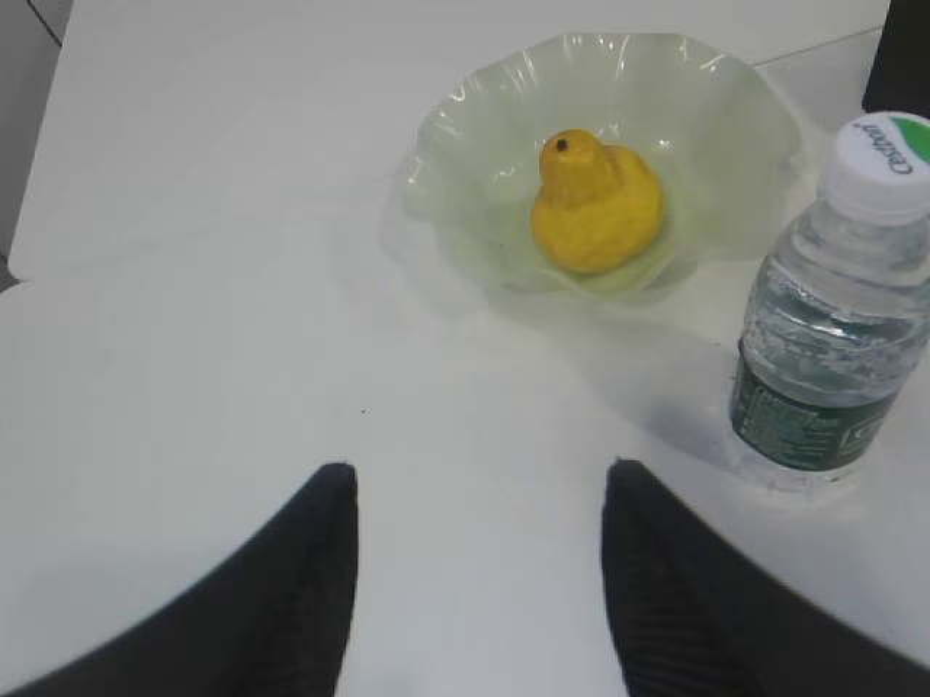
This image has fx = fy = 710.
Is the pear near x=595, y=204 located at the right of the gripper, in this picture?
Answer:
yes
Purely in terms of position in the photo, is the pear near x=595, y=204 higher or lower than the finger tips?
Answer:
In the photo, the pear near x=595, y=204 appears higher than the finger tips.
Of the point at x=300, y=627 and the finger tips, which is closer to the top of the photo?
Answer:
The finger tips are nearer the top of the photo than the point at x=300, y=627.
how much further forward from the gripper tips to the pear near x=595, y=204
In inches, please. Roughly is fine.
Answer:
Something like 11 in.
